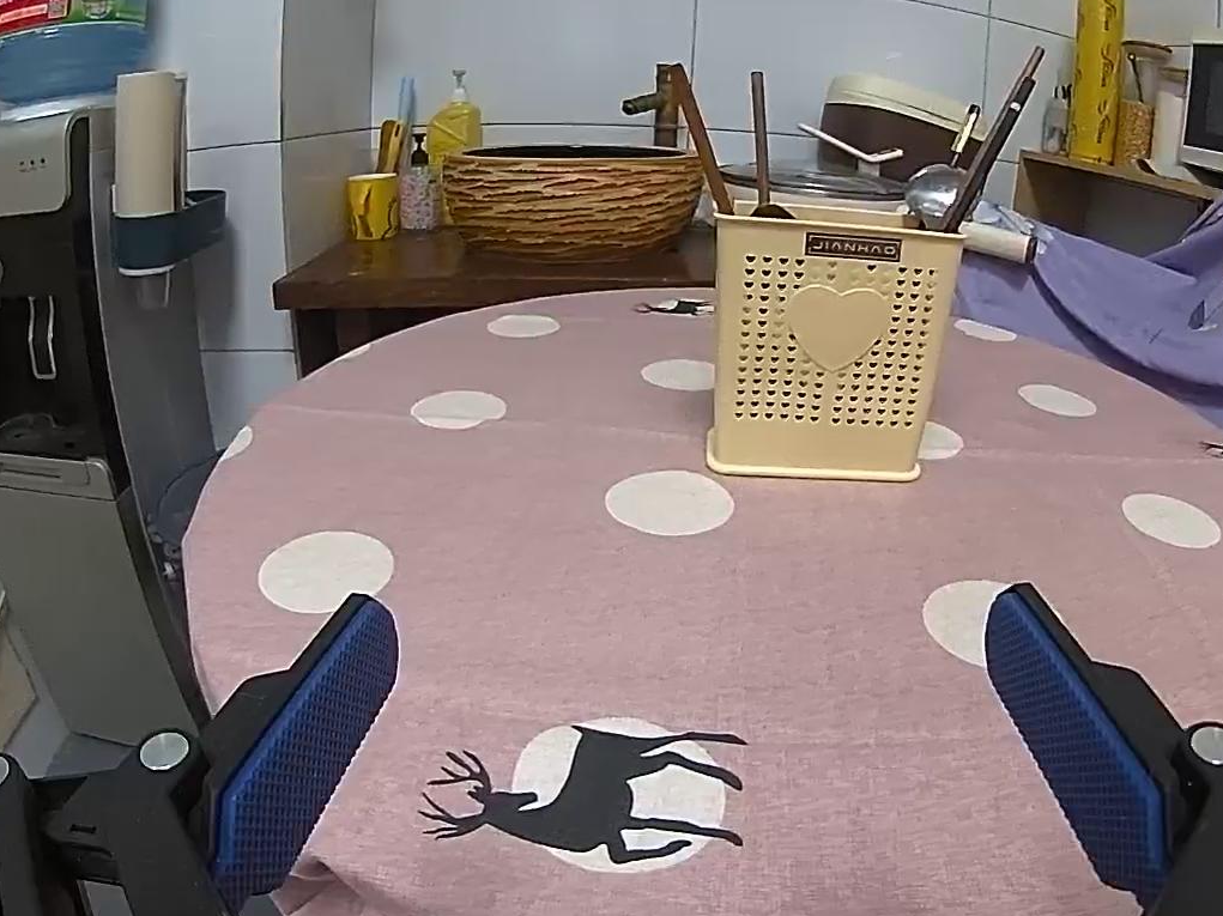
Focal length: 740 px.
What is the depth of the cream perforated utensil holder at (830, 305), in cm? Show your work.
True span ~ 13.1 cm
Edges: (717, 338), (942, 348)
Span in pixels = sqrt((942 - 717)**2 + (348 - 338)**2) = 225 px
Depth = focal length * true span / span in pixels = 740 * 13.1 / 225 = 43.1 cm
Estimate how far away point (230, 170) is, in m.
0.838
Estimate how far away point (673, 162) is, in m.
0.945
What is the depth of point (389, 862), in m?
0.179
